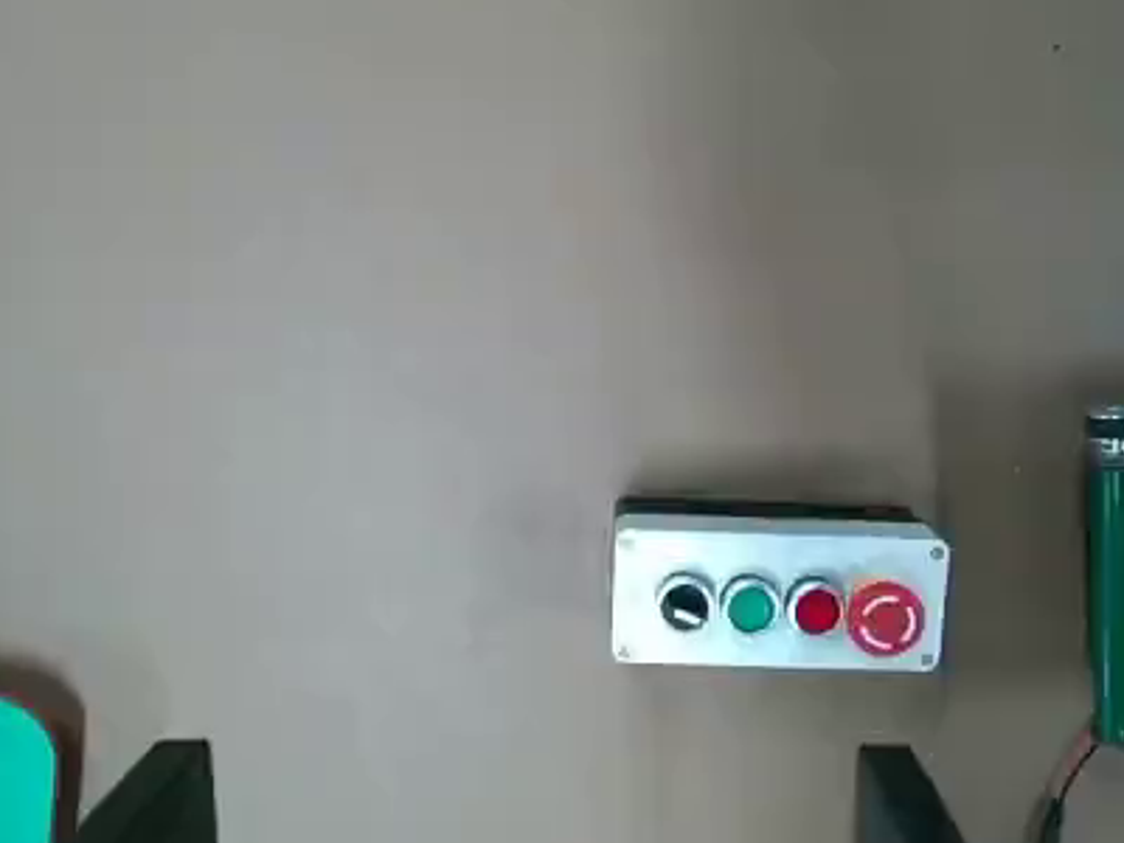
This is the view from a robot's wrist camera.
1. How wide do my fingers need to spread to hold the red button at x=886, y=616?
Probably around 37 mm.
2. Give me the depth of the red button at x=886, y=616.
About 538 mm.
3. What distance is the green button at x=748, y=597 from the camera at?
I'd say 548 mm.
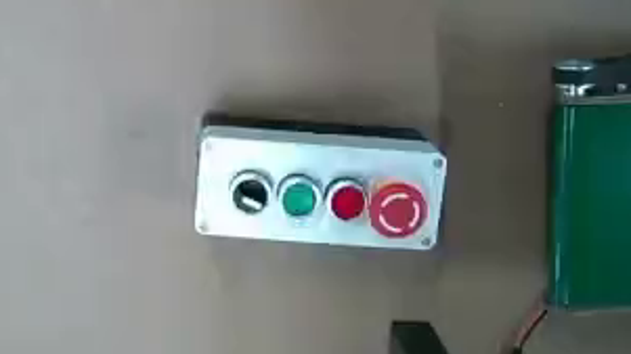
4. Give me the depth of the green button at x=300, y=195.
About 553 mm.
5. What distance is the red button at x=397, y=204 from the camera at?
I'd say 546 mm.
